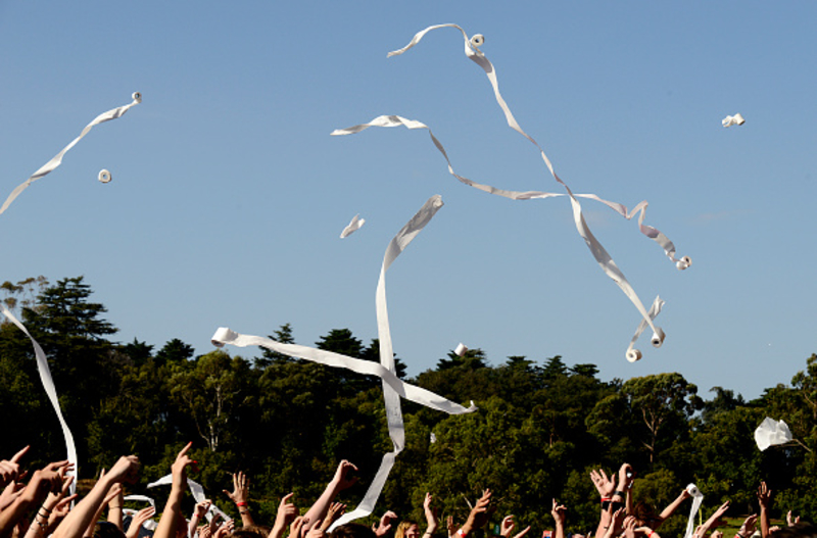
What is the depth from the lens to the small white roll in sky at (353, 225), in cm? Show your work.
Opposite edges: (359, 215), (340, 238)
True span across the view ≈ 22.8 cm
Apparent span = √((359 - 340)² + (238 - 215)²) = 30 px
Focal length ≈ 1010 px
Depth = focal length × true span / apparent span = 1010 × 22.8 / 30 = 767.6 cm
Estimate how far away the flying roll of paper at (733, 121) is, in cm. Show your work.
Opposite edges: (721, 124), (744, 119)
True span across the view ≈ 22.8 cm
Apparent span = √((744 - 721)² + (124 - 119)²) = 24 px
Depth = focal length × true span / apparent span = 1010 × 22.8 / 24 = 959.5 cm
